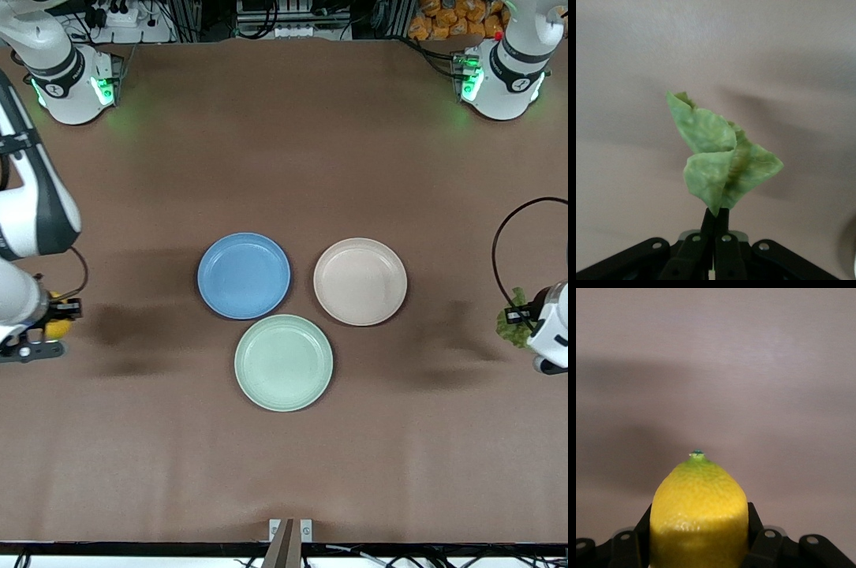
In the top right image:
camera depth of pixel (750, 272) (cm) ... 10.7
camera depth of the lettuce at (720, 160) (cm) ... 13.9
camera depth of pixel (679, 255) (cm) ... 10.0
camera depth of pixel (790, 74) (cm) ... 23.8
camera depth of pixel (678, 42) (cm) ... 24.4
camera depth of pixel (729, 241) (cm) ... 11.4
